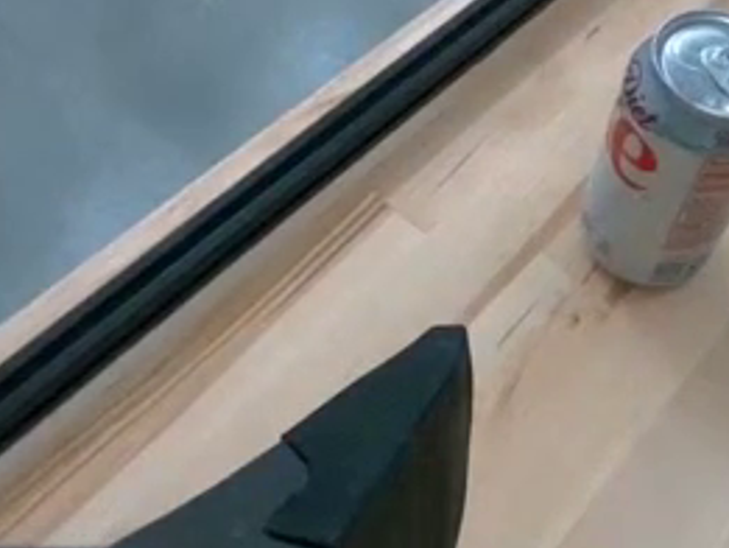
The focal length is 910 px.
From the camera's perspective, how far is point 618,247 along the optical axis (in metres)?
0.39

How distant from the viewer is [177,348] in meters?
0.40

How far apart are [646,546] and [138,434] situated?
20.4cm

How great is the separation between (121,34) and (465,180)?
133.4 centimetres

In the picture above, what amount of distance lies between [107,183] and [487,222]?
1149 millimetres

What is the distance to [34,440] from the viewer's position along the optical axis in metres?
0.38

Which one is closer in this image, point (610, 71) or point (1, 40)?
point (610, 71)

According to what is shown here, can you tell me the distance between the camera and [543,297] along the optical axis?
40.7 centimetres

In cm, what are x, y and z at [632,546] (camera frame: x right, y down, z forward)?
(10.6, 10.8, 35.2)

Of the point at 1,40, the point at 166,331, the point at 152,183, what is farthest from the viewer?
the point at 1,40

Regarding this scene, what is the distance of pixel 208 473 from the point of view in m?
0.37

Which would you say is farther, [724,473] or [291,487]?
[724,473]

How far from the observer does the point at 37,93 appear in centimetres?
157.2

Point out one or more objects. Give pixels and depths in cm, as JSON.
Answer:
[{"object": "can", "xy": [688, 149], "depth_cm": 31.7}]

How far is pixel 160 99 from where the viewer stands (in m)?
1.56

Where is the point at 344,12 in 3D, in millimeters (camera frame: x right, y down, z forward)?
(-31, -478, 1669)

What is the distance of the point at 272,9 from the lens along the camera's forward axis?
167.3cm

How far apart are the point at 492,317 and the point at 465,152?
0.09m
